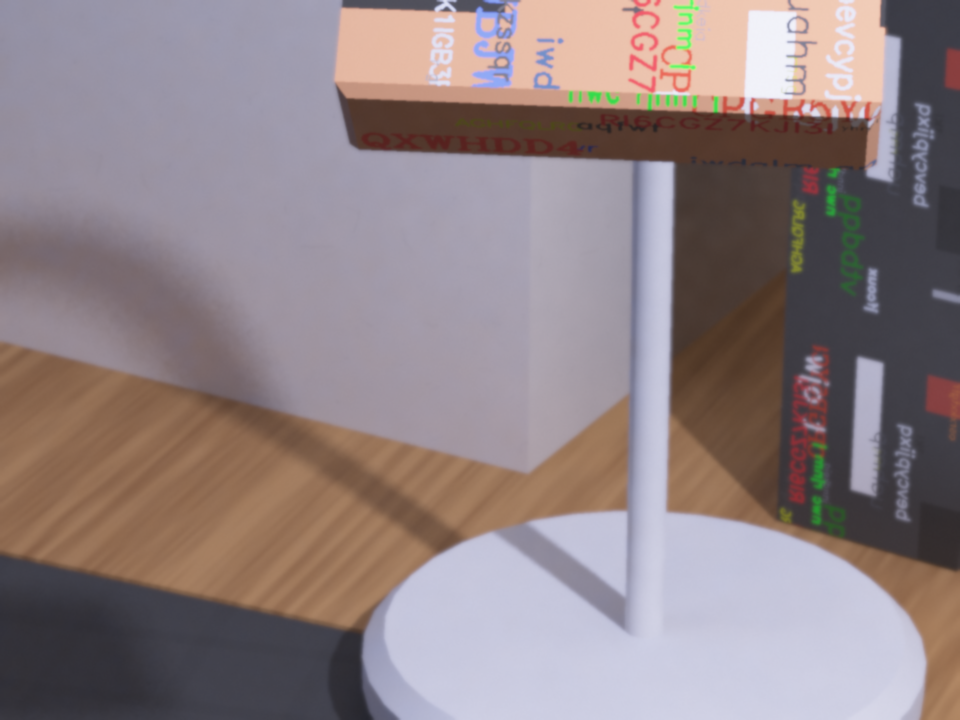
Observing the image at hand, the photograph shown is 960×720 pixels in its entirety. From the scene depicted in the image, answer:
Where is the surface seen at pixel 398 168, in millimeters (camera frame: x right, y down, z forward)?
(-21, -49, 959)

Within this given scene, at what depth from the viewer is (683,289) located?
40.84 inches

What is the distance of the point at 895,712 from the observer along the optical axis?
2.734ft

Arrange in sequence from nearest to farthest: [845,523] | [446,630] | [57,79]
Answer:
[446,630]
[845,523]
[57,79]

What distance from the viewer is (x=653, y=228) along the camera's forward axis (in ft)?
2.64

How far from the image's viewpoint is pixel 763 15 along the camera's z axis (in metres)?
0.62

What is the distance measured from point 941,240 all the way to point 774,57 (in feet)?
0.94

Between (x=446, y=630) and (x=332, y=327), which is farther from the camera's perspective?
(x=332, y=327)

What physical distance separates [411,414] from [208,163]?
0.09m

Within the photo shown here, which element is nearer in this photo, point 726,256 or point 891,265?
point 891,265

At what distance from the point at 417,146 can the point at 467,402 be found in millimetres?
345

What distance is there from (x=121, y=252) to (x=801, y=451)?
0.661ft

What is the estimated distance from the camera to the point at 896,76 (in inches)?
34.79

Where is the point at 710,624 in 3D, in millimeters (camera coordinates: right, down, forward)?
(53, 61, 862)

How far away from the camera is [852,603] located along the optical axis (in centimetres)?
87.2

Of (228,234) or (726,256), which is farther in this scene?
(726,256)

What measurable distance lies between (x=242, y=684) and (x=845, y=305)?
175mm

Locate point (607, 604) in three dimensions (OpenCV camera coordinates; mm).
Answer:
(30, 57, 871)

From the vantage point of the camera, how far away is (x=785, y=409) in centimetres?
93.5

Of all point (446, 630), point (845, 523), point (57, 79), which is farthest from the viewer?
point (57, 79)

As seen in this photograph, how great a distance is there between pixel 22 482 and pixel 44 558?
44 millimetres

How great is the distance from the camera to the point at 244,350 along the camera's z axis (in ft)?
3.30

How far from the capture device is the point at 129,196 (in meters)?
1.01
